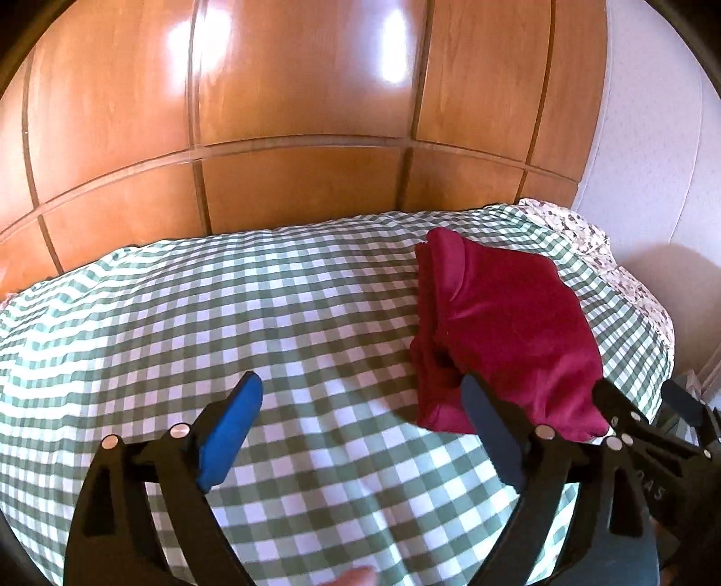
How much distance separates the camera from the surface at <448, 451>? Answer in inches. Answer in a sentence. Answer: The camera is separated from the surface at <448, 451> by 7.8 inches.
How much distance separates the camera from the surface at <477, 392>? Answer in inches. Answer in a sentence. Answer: The camera is separated from the surface at <477, 392> by 3.7 inches.
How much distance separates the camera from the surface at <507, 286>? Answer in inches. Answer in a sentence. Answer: The camera is separated from the surface at <507, 286> by 10.9 inches.
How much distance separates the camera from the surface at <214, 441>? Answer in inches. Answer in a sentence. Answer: The camera is separated from the surface at <214, 441> by 2.6 inches.
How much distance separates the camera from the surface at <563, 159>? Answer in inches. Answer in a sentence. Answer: The camera is separated from the surface at <563, 159> by 25.4 inches.
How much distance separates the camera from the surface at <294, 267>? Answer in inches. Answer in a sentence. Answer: The camera is separated from the surface at <294, 267> by 14.1 inches.
